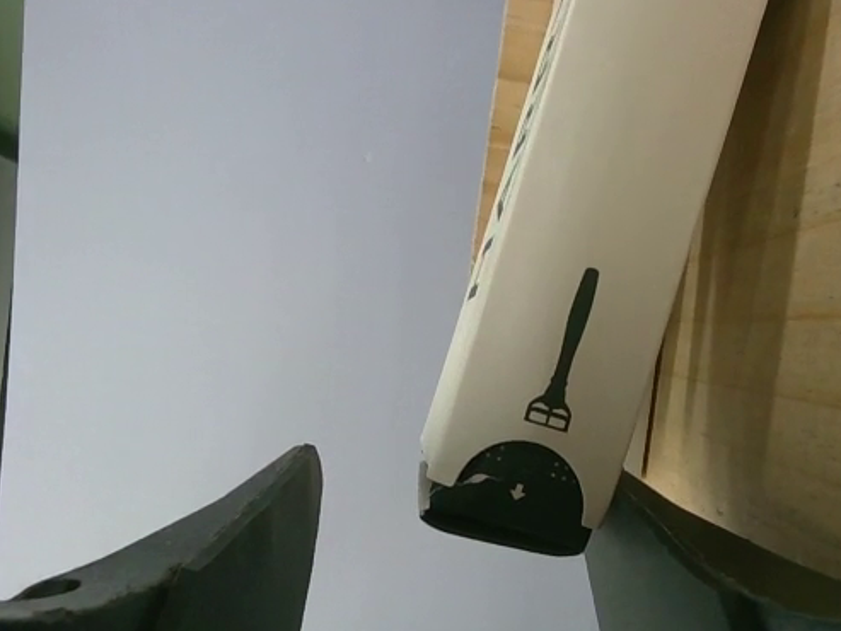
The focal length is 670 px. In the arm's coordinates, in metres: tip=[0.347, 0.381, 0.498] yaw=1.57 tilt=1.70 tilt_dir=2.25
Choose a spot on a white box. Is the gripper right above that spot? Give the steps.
White box: pixel (645, 50)
Where the gripper would land: (692, 509)
Error right in the picture ≈ 0.074 m, ignoring height (the point only appears left of the landing spot because of the viewpoint)
Error up in the picture ≈ -0.048 m, ignoring height (the point only appears above the landing spot because of the viewpoint)
Picture right, in the arm's axes = (cos(yaw), sin(yaw)) = (cos(1.57), sin(1.57)) = (0.001, 1.000)
Picture up, in the arm's axes = (-sin(yaw), cos(yaw)) = (-1.000, 0.001)
Move = error right × picture right + error up × picture up = 0.074 × (0.001, 1.000) + (-0.048) × (-1.000, 0.001) = (0.048, 0.074) m
Target = tip + move = (0.347, 0.381) + (0.048, 0.074) = (0.395, 0.455) m
Length of the move = √(0.048² + 0.074²) = 0.088 m
Lined up (within 0.02 m)? 0.088 ≥ 0.02, so no
